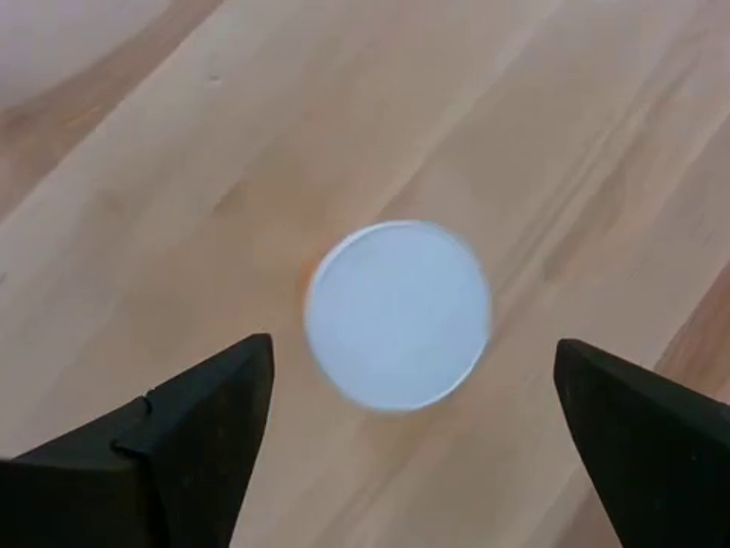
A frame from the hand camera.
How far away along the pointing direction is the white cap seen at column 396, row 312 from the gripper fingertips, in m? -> about 0.010 meters
